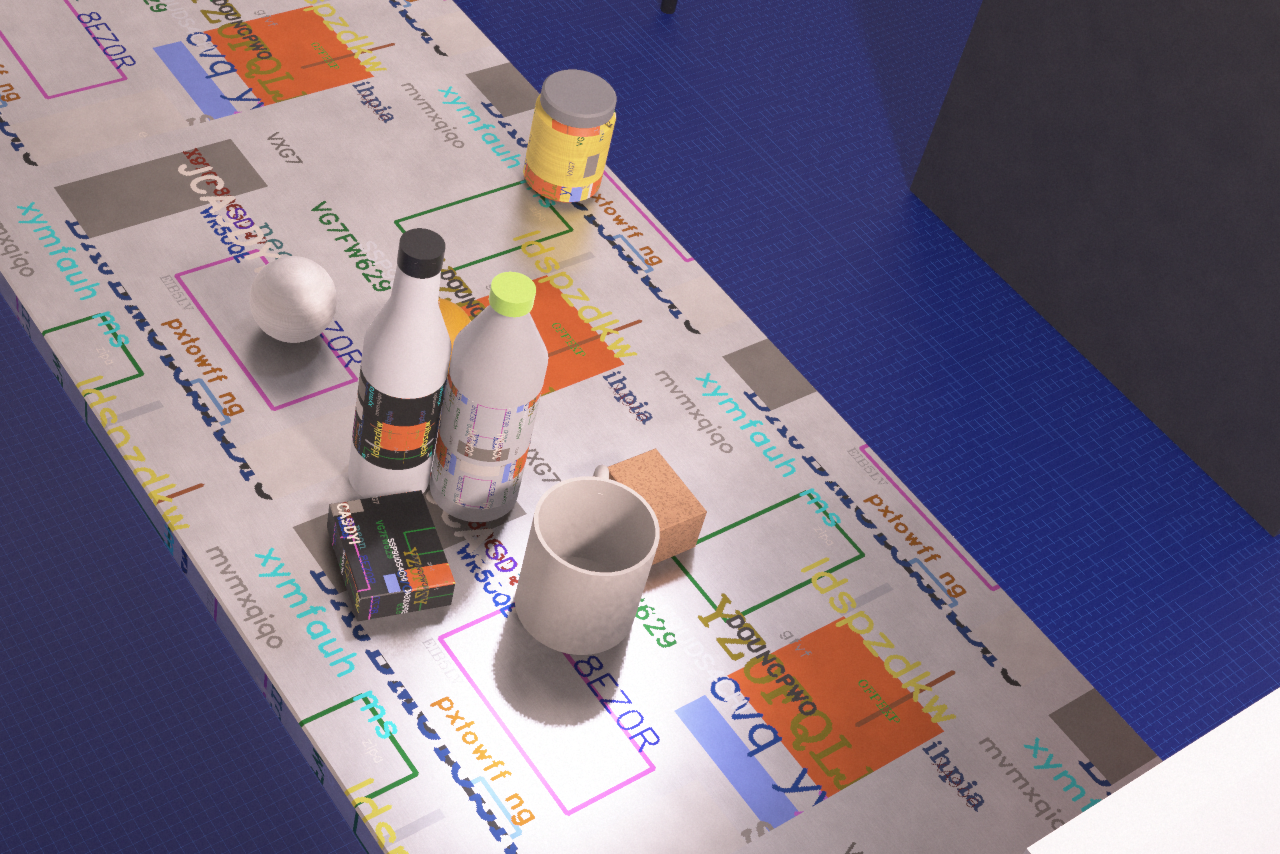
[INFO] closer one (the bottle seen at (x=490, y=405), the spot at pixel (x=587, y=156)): the bottle seen at (x=490, y=405)
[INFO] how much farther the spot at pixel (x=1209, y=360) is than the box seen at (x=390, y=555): 153 centimetres
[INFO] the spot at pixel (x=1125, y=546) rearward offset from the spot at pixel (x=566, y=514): 145 centimetres
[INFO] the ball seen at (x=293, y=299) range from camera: 142 centimetres
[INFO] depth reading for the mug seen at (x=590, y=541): 136 centimetres
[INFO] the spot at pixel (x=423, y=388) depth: 129 centimetres
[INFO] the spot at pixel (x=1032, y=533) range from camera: 277 centimetres
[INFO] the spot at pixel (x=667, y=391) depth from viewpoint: 151 centimetres
